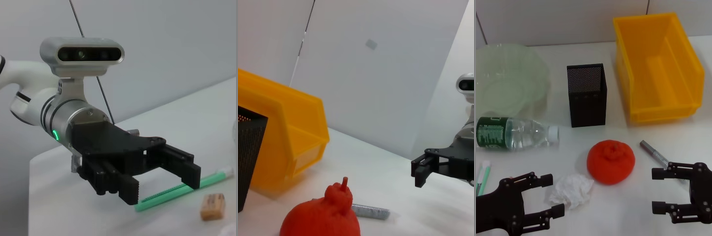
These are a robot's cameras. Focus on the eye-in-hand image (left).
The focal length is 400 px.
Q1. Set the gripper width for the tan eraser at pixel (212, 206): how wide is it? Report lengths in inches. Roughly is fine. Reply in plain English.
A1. I'd put it at 1 inch.

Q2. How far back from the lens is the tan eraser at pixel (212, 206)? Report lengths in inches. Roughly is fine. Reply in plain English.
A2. Estimated at 16 inches.

